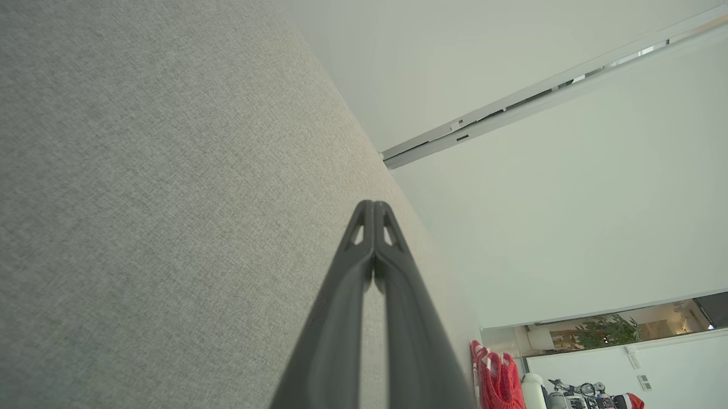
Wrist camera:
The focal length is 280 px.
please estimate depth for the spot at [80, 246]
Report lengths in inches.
5 in
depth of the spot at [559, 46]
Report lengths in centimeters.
64 cm
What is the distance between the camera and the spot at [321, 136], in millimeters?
335 mm
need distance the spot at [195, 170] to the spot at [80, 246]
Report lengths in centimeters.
8 cm
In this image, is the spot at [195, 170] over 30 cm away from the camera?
no
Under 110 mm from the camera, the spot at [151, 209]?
no
